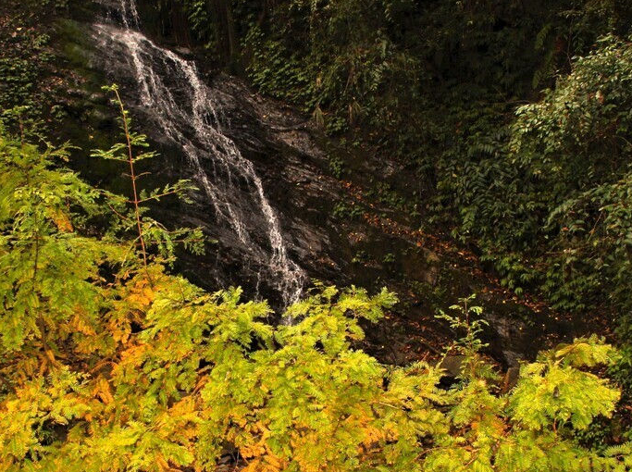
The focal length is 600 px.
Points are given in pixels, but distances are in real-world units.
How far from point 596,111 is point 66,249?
7.61m

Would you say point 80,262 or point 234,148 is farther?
point 234,148

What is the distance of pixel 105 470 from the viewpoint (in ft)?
9.08

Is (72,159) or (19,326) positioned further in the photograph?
(72,159)

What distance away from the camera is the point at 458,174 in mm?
12501

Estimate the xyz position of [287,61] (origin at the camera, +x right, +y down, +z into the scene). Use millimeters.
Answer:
(-672, -4277, 15133)

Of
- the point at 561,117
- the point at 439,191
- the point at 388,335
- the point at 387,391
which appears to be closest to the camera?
the point at 387,391

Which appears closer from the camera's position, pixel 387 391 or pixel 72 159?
pixel 387 391

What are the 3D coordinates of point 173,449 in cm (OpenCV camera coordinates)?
(-64, 96, 270)

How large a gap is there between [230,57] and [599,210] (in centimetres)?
981

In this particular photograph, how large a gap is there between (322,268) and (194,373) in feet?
27.1

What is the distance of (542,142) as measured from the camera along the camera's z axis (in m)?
9.89

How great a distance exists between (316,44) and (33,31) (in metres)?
6.19

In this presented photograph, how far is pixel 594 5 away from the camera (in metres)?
10.6

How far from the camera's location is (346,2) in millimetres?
12430

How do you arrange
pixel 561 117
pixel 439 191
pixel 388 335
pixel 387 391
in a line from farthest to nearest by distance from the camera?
1. pixel 439 191
2. pixel 388 335
3. pixel 561 117
4. pixel 387 391

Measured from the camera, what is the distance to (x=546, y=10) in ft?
41.1

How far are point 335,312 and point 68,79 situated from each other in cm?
1164

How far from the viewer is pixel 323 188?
1272 centimetres

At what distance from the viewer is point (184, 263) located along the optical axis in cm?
1074

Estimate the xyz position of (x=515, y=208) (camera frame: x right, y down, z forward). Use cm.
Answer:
(400, -55, 1167)

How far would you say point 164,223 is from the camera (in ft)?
35.4

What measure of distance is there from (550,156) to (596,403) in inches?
313
